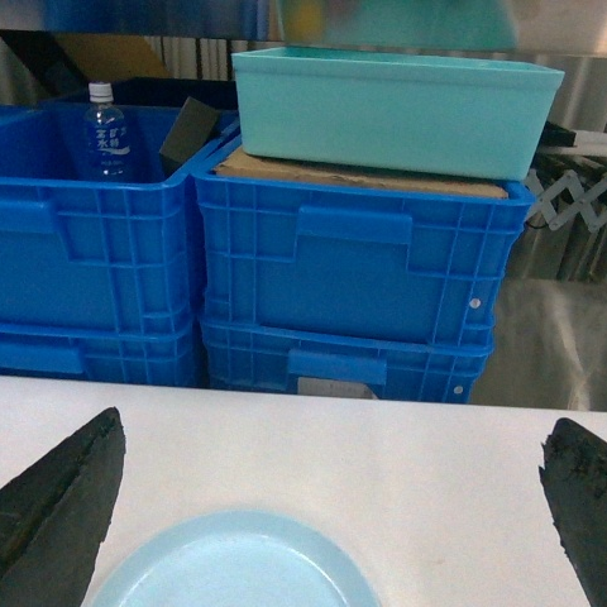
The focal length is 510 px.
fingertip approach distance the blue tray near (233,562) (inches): 5.6
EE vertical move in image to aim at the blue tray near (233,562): down
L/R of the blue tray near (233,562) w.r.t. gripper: left
